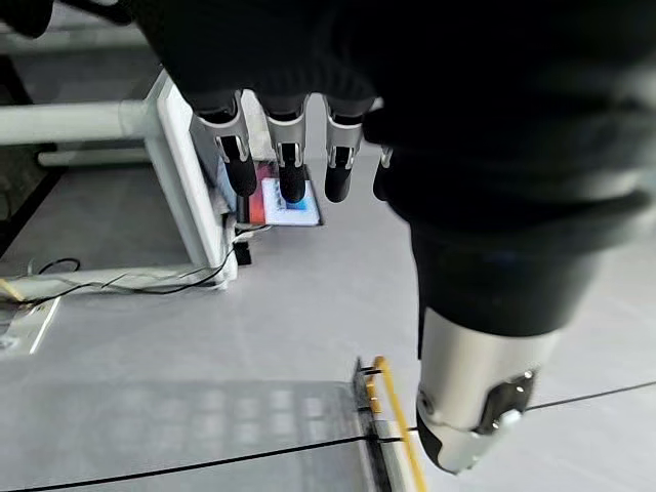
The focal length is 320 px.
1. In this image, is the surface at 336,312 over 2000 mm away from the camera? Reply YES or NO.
NO.
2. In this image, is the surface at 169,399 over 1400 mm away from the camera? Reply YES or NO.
NO.
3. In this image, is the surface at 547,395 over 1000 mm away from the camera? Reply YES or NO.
NO.
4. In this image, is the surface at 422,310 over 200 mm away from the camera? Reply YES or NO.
NO.
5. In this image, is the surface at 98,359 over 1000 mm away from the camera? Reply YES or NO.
NO.
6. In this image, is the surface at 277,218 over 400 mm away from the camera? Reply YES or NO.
YES.
